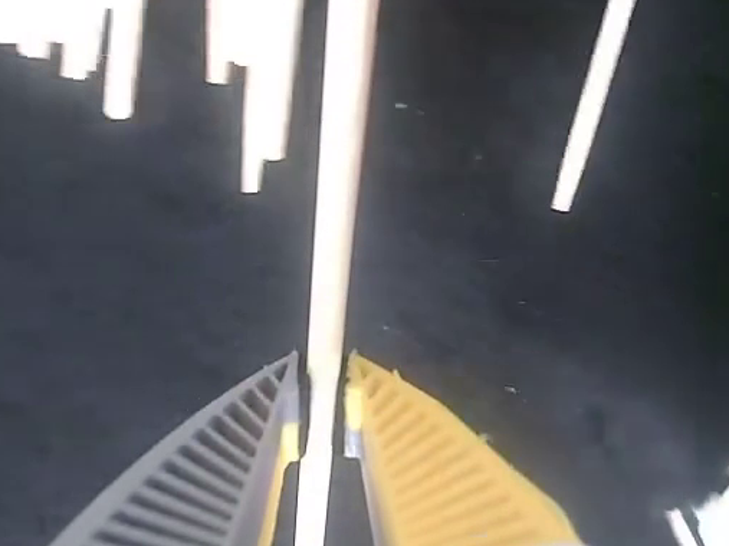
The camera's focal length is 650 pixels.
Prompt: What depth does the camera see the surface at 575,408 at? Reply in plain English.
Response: From the viewpoint of this photo, the surface at 575,408 is 8.0 inches away.

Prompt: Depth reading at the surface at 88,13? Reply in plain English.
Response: Looking through the camera, the surface at 88,13 is about 7.1 inches away.

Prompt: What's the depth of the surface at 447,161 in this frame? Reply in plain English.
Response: As far as I can tell, the surface at 447,161 is 7.2 inches from the camera.

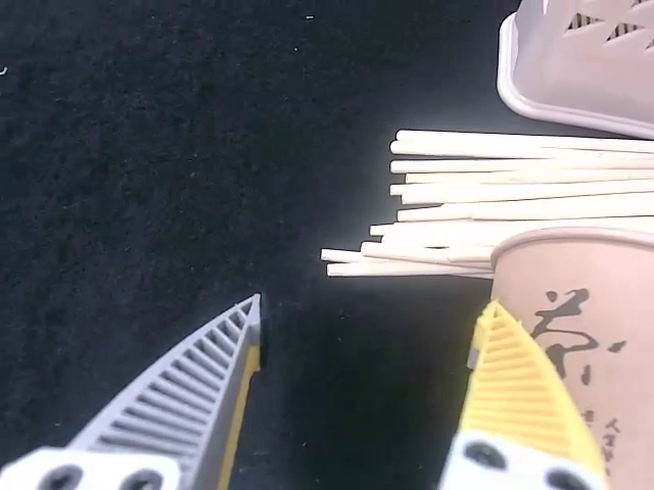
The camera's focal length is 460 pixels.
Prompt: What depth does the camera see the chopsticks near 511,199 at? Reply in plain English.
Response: From the viewpoint of this photo, the chopsticks near 511,199 are 7.5 inches away.

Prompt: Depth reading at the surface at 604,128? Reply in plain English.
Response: Looking through the camera, the surface at 604,128 is about 8.3 inches away.

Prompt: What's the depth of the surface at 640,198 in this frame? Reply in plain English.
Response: As far as I can tell, the surface at 640,198 is 7.5 inches from the camera.

